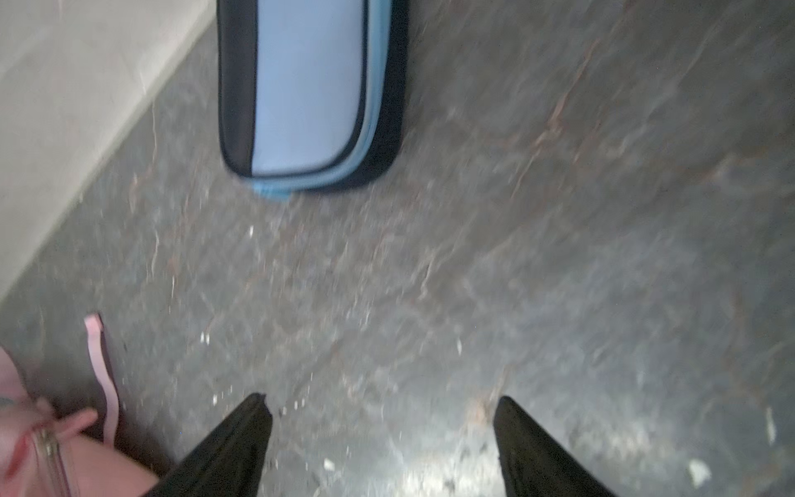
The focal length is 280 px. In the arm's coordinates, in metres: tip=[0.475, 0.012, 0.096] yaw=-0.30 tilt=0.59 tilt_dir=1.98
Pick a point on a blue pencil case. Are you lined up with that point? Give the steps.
Blue pencil case: at (301, 86)
Going straight down, the gripper lands at: (433, 331)
Gap right in the image ≈ -0.060 m
Gap up in the image ≈ 0.129 m
Image right, in the arm's axes = (cos(yaw), sin(yaw)) = (cos(-0.30), sin(-0.30)) = (0.955, -0.296)
Image up, in the arm's axes = (-sin(yaw), cos(yaw)) = (0.296, 0.955)
Move = gap right · image right + gap up · image up = -0.060 · (0.955, -0.296) + 0.129 · (0.296, 0.955) = (-0.019, 0.141) m
Target = tip + move = (0.475, 0.012) + (-0.019, 0.141) = (0.456, 0.153) m
Length of the move = √((-0.019)² + 0.141²) = 0.142 m
Lined up (within 0.02 m)? 0.142 ≥ 0.02, so no
